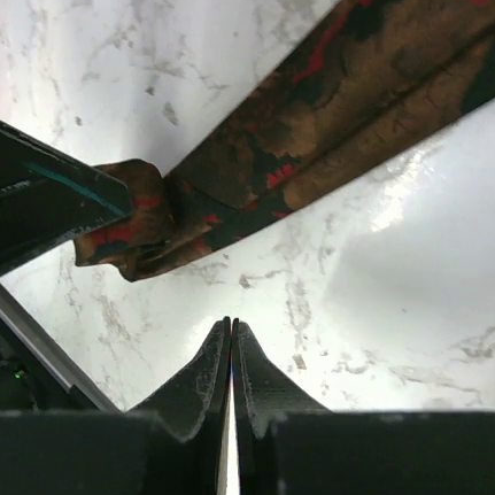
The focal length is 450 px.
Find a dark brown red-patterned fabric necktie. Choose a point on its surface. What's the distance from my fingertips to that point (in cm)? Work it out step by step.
Where the fingertips would meet: at (231, 332), depth ≈ 14.9 cm
Dark brown red-patterned fabric necktie: at (393, 67), depth ≈ 13.2 cm
Ahead = object depth - fingertip depth = 13.2 - 14.9 = -1.7 cm
Right of the fingertips ≈ 4.8 cm
Down from the fingertips ≈ -8.1 cm
Total distance = √(ahead² + right² + down²) = √((-1.7)² + 4.8² + (-8.1)²) = 9.6 cm
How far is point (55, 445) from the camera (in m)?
0.03
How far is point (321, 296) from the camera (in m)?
0.18
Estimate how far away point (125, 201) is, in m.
0.17
